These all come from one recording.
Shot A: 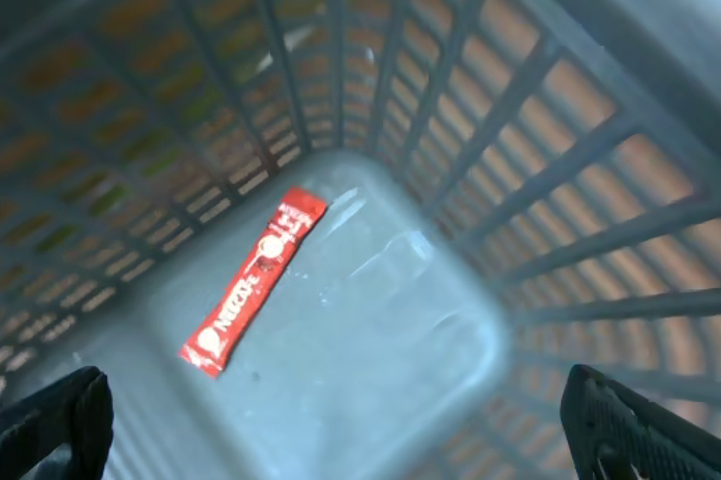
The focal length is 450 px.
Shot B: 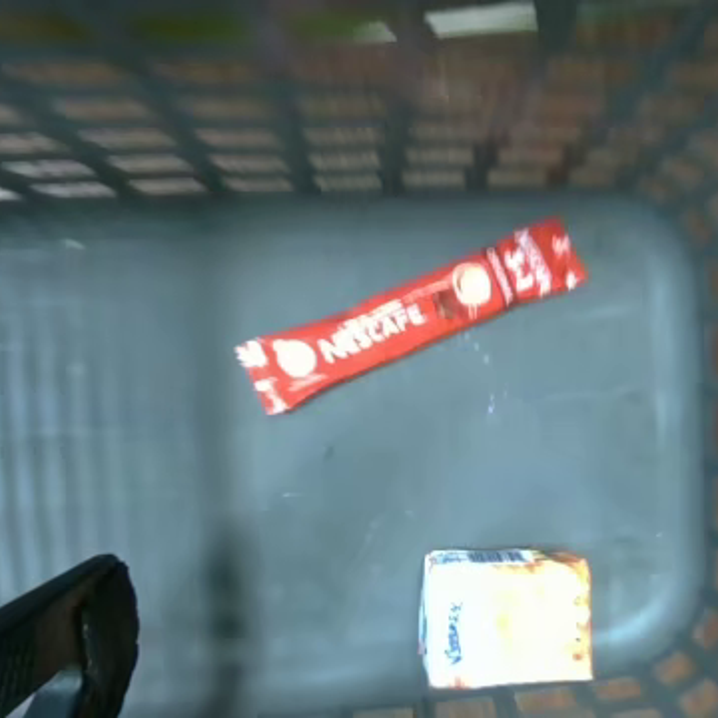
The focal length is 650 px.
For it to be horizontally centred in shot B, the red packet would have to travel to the left.
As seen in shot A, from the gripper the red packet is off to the left.
